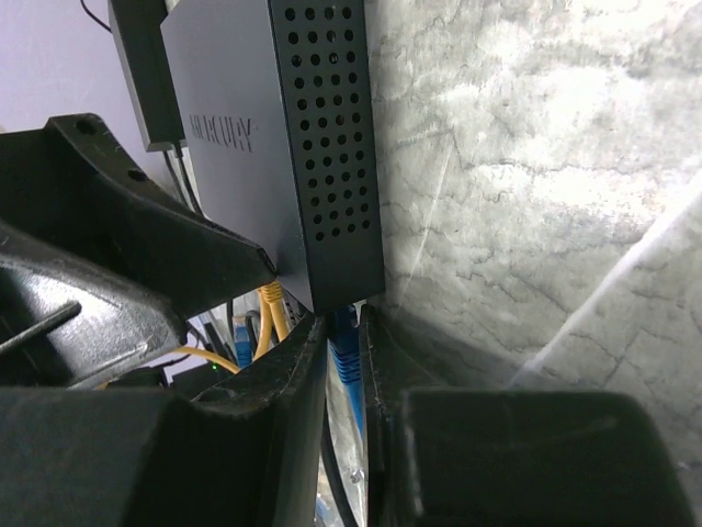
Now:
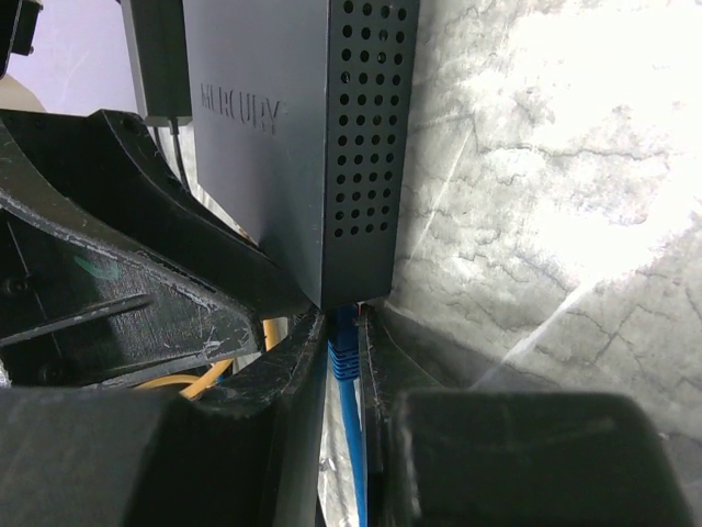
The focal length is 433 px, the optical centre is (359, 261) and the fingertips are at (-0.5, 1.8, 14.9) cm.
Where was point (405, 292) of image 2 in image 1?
[409, 310]
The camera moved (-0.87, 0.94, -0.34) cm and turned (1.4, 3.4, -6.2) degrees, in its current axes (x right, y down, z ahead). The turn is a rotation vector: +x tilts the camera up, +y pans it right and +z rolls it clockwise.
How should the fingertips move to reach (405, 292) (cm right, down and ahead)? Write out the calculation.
In image 1: (409, 310)
Lens distortion: small
With the camera's turn undone = (409, 310) rotated by (-1.4, -3.4, 6.2) degrees = (377, 324)
Parallax in y = 324 - 292 = 32 px
Pixels from centre = 324 - 261 = 63 px
Depth = (focal length * move down - pixels from centre * move ahead) / parallax = (433 * 0.94 - 63 * (-0.34)) / 32 = (407.02 - (-21.42)) / 32 = 428.44 / 32 = 13.4 cm
Right of the camera = (x - centre x) * depth / focal length = (405 - 359) * 13.4 / 433 = 1.4 cm
Down from the camera = (y - centre y) * depth / focal length = (292 - 261) * 13.4 / 433 = 1.0 cm
From the fingertips = (right, down, depth) - fingertips = (1.4, 1.0, 13.4) - (-0.5, 1.8, 14.9) = (1.9, -0.8, -1.5) cm
Would the fingertips close on that exact spot? maybe
